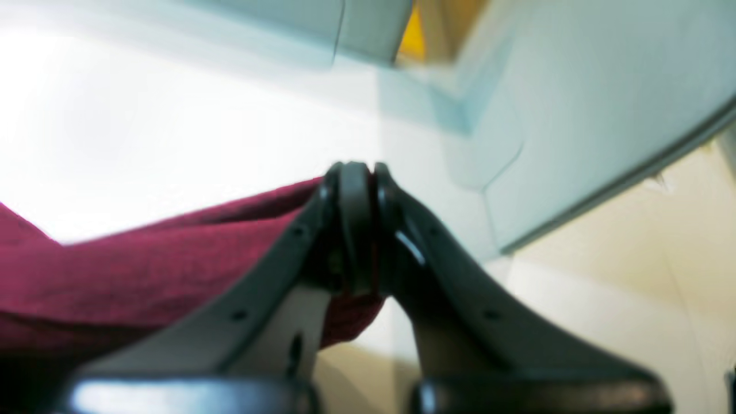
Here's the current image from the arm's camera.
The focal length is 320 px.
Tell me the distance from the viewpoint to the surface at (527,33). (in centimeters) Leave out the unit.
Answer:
43.9
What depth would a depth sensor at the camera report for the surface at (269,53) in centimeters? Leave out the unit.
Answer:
49.1
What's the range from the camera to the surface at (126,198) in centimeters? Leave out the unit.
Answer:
31.9
